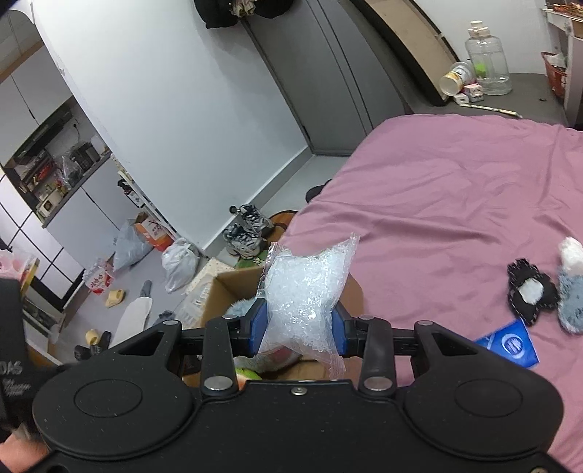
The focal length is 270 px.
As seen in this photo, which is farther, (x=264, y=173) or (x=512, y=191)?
(x=264, y=173)

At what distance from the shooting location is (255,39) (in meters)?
1.190

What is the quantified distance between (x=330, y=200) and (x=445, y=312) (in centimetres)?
27.4

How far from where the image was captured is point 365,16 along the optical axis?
1.733 ft

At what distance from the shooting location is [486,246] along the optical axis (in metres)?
0.270

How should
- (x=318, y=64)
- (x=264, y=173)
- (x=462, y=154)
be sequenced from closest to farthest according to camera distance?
(x=462, y=154) → (x=318, y=64) → (x=264, y=173)

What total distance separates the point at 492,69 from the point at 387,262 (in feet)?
2.278

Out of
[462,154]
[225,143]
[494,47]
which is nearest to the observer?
[462,154]

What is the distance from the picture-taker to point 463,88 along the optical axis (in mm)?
580

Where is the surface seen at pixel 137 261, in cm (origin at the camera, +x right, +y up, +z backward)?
(-120.4, -15.6, -177.1)

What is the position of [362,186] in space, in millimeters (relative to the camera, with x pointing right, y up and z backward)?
(108, 92, -450)

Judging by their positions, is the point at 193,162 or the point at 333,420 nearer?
the point at 333,420

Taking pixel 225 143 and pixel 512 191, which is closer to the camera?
pixel 512 191

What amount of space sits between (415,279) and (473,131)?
33.9cm

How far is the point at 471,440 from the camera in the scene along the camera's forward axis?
0.033 meters

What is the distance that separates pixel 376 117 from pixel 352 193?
37.42 inches

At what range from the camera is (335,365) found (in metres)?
0.129

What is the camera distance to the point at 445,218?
0.326m

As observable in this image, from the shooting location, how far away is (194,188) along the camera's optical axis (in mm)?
1270

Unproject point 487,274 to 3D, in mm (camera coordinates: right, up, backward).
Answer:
(208, -38, -247)

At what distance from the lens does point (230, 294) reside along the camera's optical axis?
327 millimetres

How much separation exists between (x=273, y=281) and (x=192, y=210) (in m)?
1.276

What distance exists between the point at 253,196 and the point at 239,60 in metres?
0.776
